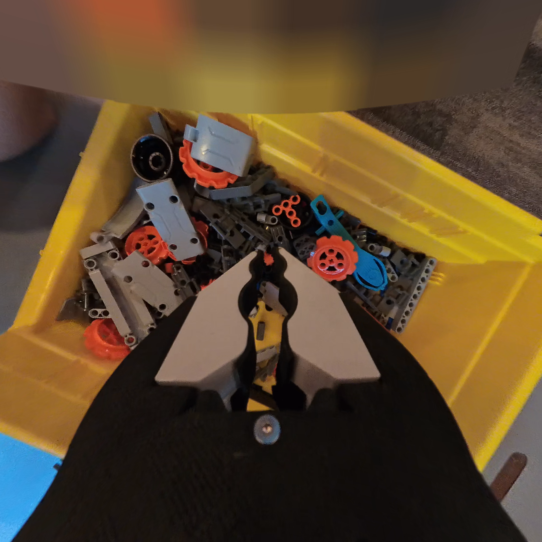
Of the yellow bin near (381,187) and the orange wheel near (332,258), the more remote from the camera is the orange wheel.
The direct distance between the orange wheel near (332,258) and the yellow bin near (381,187) works out to 6.2 centimetres.
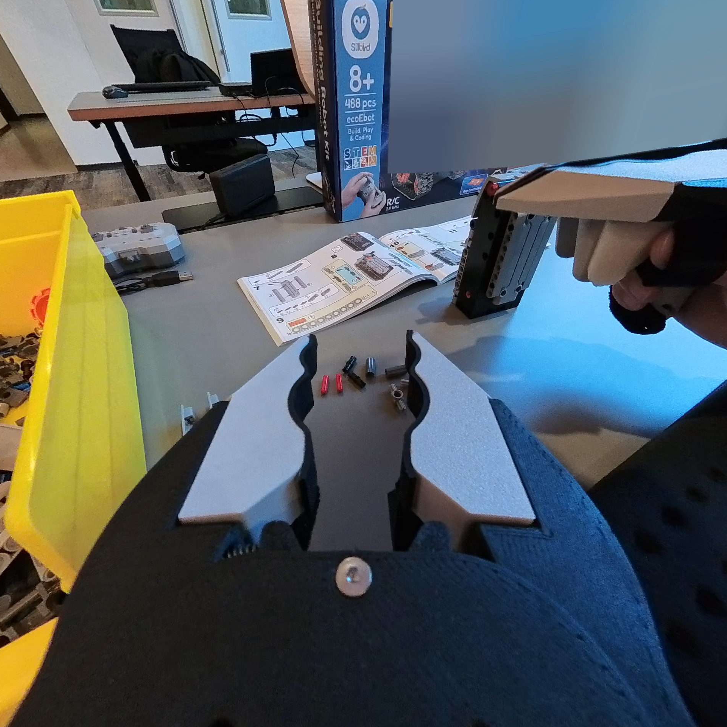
Of the yellow parts bin near (76,353) and the point at (230,72), the more remote from the camera is the point at (230,72).
The direct distance between the point at (200,509) and the grey table near (551,373) works out to 24.9 centimetres.
